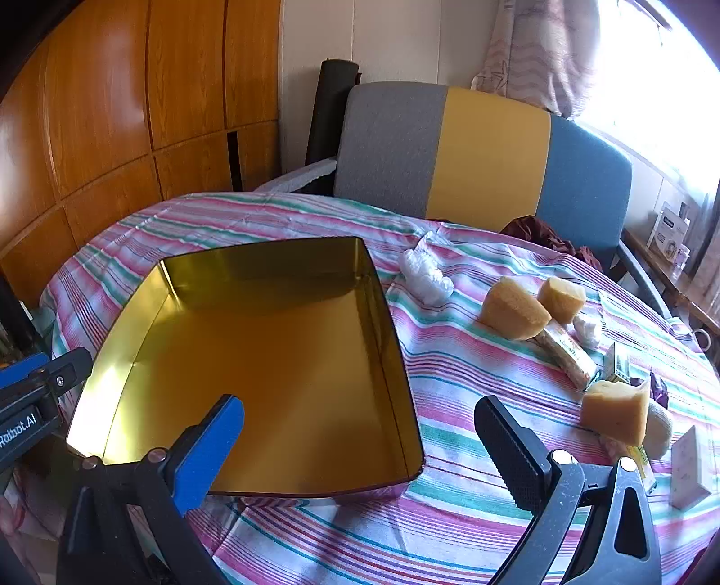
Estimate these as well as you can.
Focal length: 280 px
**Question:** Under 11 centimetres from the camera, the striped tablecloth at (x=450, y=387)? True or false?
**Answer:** False

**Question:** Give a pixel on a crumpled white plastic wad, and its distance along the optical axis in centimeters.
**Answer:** (x=425, y=272), 31.5 centimetres

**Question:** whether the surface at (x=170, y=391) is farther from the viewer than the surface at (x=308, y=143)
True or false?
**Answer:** False

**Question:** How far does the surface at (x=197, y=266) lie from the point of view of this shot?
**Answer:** ~31.6 centimetres

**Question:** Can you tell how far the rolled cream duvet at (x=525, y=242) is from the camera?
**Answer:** No rolled cream duvet in this image

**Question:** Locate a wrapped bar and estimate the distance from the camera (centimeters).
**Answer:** (x=569, y=353), 24.5 centimetres

